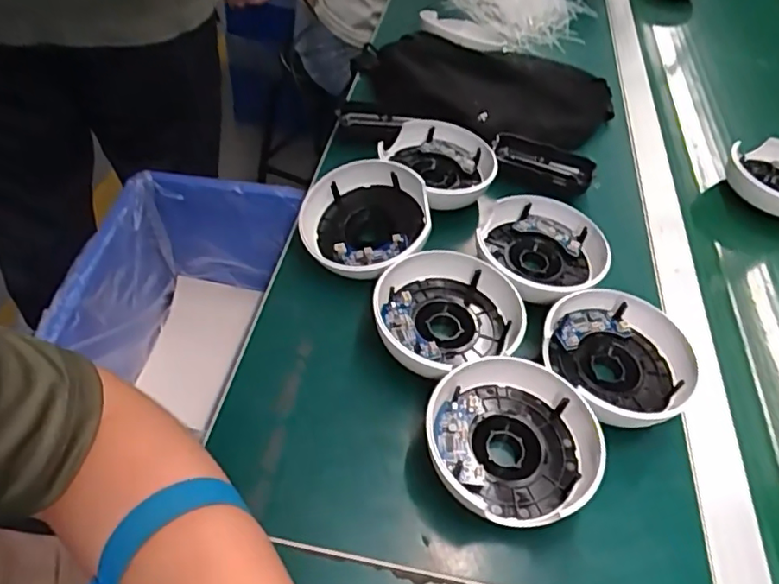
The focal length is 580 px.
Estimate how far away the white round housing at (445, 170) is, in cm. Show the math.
Edge pixels: (403, 122), (479, 197)
True size: about 11.2 cm
Apparent size = sqrt((479 - 403)^2 + (197 - 122)^2) = 107 px
Distance from the camera = focal length * true size / apparent size = 580 * 11.2 / 107 = 60.7 cm
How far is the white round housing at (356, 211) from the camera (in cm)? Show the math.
Edge pixels: (297, 220), (431, 220)
True size: about 12.1 cm
Apparent size = 431 - 297 = 134 px
Distance from the camera = focal length * true size / apparent size = 580 * 12.1 / 134 = 52.4 cm
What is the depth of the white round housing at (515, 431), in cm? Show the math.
Edge pixels: (427, 441), (605, 443)
True size: about 12.6 cm
Apparent size = sqrt((605 - 427)^2 + (443 - 441)^2) = 178 px
Distance from the camera = focal length * true size / apparent size = 580 * 12.6 / 178 = 41.1 cm
